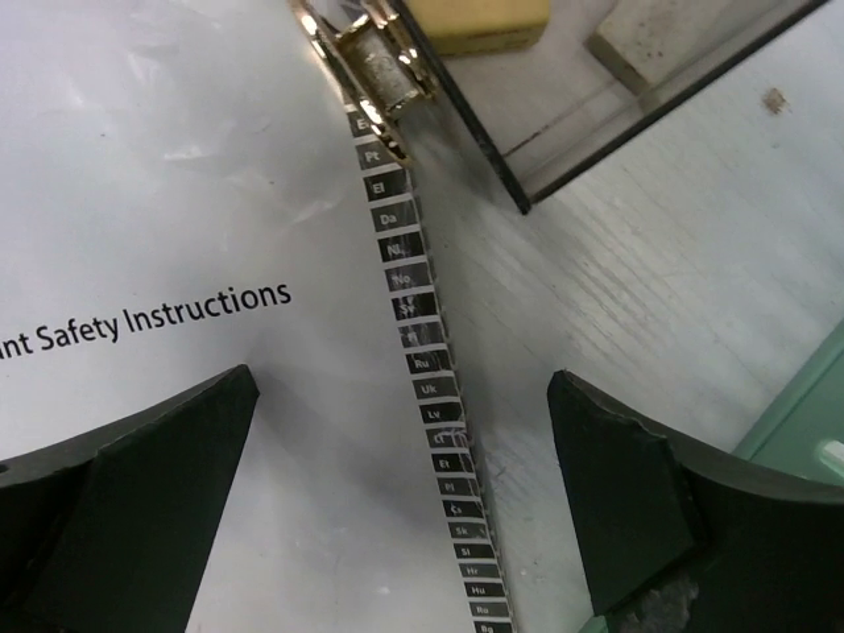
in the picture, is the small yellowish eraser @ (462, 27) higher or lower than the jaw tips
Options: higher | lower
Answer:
higher
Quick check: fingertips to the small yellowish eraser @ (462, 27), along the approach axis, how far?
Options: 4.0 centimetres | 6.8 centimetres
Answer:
4.0 centimetres
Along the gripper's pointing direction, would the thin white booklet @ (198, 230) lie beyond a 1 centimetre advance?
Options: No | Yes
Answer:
Yes
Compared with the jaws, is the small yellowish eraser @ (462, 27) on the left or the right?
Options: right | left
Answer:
right
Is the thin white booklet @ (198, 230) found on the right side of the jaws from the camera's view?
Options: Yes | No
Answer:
No
